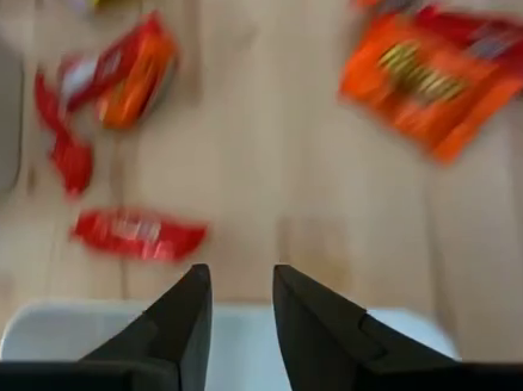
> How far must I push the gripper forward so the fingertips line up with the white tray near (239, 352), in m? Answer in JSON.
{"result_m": 0.095}
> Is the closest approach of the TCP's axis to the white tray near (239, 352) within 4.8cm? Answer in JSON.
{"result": false}
